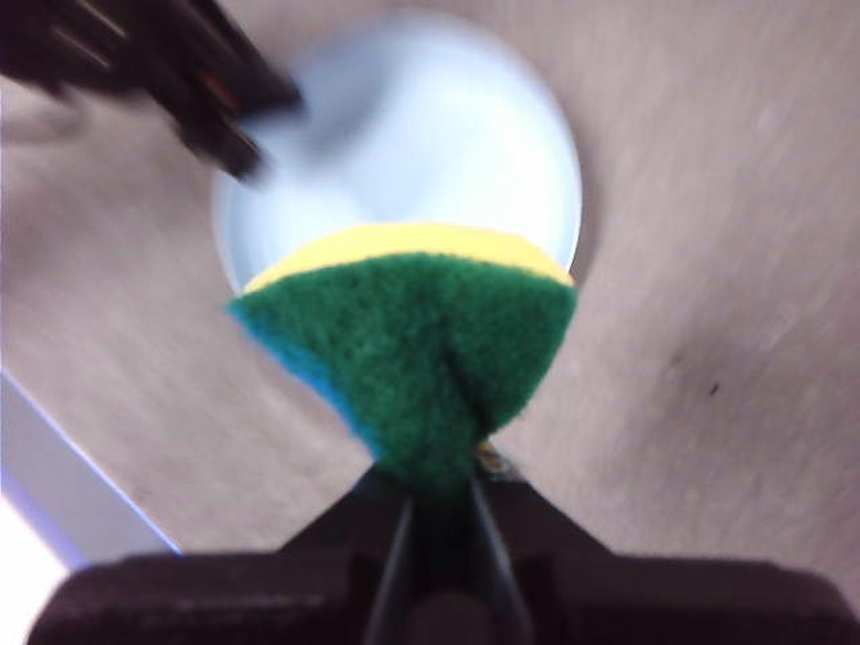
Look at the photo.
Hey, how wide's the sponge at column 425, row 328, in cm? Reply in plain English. The true width of the sponge at column 425, row 328 is 4.5 cm.
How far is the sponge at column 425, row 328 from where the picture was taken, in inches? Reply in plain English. Measured from the camera, the sponge at column 425, row 328 is 3.8 in away.
